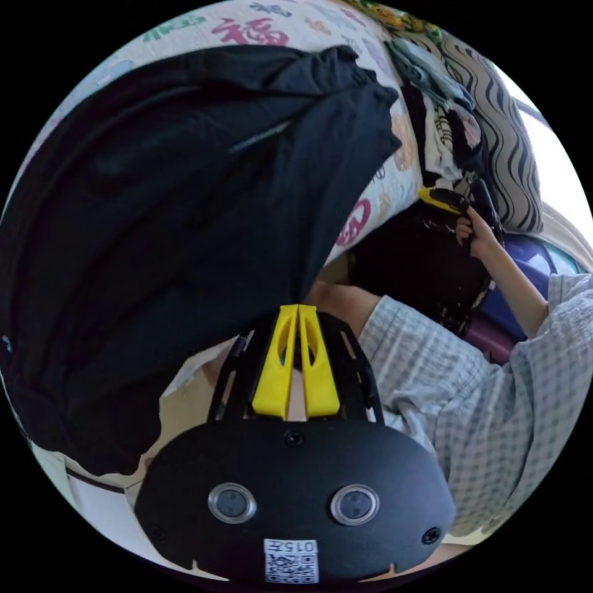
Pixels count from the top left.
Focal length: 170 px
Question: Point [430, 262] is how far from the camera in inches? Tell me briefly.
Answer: Roughly 21.0 inches.

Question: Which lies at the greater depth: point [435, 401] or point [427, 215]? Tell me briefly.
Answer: point [427, 215]

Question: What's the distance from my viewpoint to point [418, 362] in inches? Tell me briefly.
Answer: About 8.0 inches from the camera.

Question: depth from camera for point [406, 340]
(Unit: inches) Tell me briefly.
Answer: Estimated at 8.6 inches.

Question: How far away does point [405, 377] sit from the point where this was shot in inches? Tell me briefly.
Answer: 8.1 inches.

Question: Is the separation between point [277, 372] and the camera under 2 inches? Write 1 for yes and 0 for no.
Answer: 0

